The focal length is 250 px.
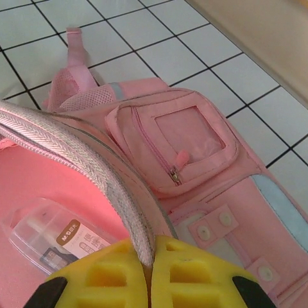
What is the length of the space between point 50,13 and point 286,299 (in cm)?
57.0

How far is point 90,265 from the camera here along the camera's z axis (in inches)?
2.70

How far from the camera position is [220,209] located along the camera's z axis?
28.8 centimetres

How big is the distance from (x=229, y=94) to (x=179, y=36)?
16.1 centimetres

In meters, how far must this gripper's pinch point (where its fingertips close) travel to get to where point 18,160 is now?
0.165

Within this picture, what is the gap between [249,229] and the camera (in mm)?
291

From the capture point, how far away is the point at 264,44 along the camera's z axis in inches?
20.31

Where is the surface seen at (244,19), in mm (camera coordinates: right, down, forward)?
(184, -274, 525)

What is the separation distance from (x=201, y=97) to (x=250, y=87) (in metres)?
0.166

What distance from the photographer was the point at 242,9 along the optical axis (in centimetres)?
51.9

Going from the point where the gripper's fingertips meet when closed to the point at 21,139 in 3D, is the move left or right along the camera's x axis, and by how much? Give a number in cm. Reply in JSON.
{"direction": "left", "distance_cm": 5.0}

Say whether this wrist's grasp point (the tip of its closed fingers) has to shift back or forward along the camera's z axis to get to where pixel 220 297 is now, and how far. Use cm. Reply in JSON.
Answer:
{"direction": "back", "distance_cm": 3.6}

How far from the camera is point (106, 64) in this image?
0.432 m

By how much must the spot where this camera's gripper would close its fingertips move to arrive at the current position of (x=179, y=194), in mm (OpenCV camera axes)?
(31, 8, 186)

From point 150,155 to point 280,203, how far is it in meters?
0.172

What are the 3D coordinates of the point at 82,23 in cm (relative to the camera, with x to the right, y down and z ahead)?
(-13.6, -24.8, 47.4)

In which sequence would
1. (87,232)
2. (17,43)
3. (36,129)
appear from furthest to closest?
1. (17,43)
2. (87,232)
3. (36,129)

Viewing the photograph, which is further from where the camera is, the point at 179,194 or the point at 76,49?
the point at 76,49

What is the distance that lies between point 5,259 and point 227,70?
45.1 cm

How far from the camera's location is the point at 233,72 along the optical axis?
1.575 ft

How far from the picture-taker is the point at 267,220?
304mm

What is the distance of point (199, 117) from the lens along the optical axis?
0.342m

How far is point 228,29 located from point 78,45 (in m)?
0.321

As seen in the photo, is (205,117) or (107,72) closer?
(205,117)

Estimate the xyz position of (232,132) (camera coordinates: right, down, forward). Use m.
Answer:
(0.105, -0.029, 0.346)

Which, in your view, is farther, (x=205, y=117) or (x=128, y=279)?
(x=205, y=117)

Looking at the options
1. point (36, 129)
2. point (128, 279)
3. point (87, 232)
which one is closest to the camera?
point (128, 279)
